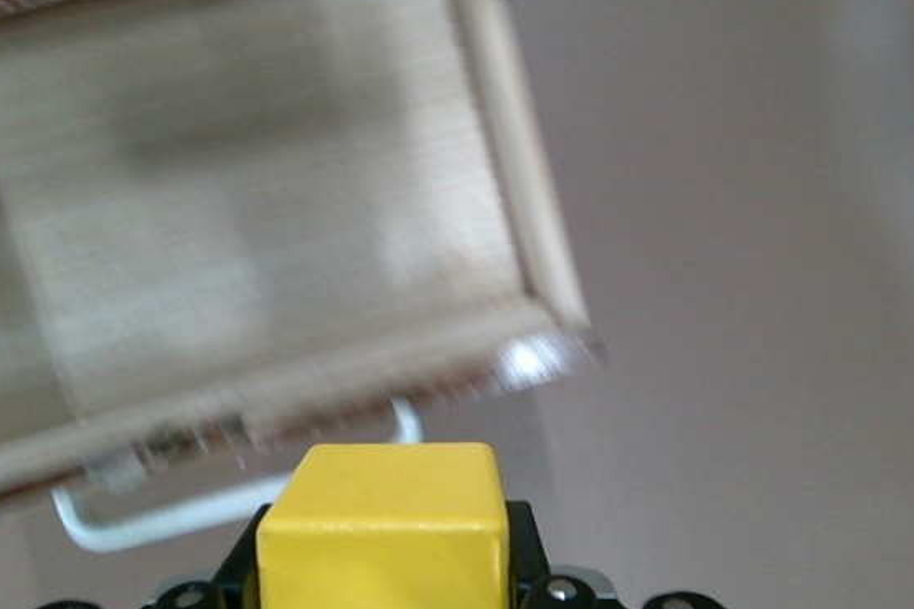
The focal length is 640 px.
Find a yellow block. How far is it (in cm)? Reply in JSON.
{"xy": [383, 545], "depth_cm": 12.1}
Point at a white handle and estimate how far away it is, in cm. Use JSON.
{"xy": [96, 535], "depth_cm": 28.2}
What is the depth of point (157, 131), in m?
0.304
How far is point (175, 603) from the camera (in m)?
0.112
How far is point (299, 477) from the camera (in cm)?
14.5
